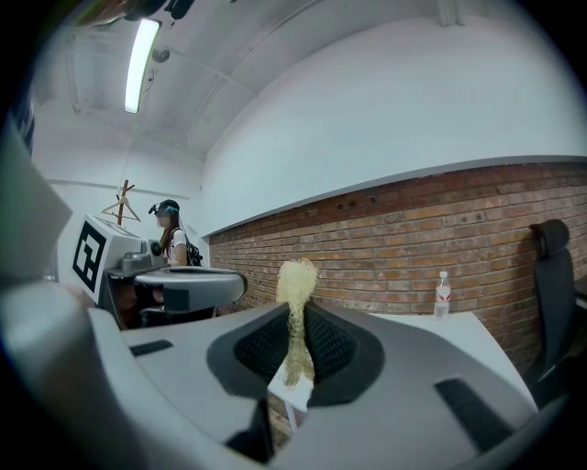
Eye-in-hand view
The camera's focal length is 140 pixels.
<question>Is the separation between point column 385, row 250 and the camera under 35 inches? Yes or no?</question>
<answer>yes</answer>
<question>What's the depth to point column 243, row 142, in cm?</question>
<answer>140.8 centimetres</answer>
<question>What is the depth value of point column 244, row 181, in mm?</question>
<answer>1286 millimetres</answer>
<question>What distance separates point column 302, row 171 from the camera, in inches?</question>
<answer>32.6 inches</answer>
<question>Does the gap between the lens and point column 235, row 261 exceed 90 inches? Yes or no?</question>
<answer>no</answer>
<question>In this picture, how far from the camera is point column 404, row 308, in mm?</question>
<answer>557 millimetres</answer>
